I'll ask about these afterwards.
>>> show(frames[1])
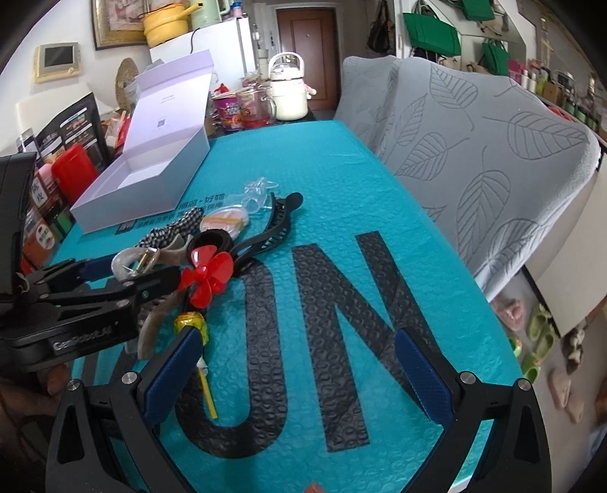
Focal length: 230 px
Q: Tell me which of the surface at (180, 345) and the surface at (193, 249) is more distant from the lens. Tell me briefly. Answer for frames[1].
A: I'd go with the surface at (193, 249).
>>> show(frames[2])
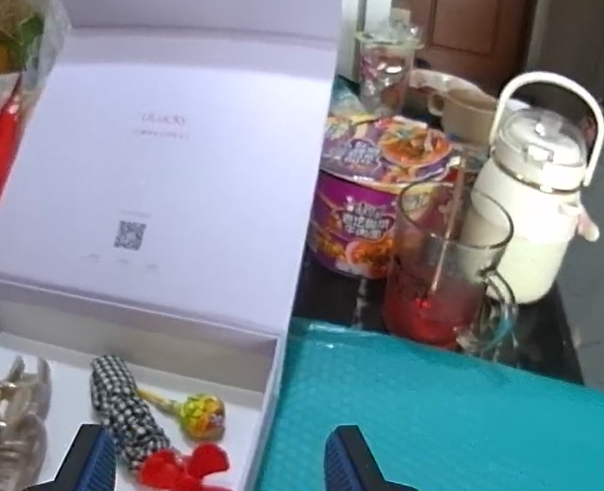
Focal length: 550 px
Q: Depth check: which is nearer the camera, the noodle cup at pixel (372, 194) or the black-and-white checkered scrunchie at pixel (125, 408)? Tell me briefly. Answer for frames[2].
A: The black-and-white checkered scrunchie sits closer.
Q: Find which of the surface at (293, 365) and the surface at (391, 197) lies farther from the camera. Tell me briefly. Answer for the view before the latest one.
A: The surface at (391, 197), by depth.
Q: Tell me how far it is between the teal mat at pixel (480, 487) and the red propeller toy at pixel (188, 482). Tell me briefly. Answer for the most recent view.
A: 17.7 cm or so.
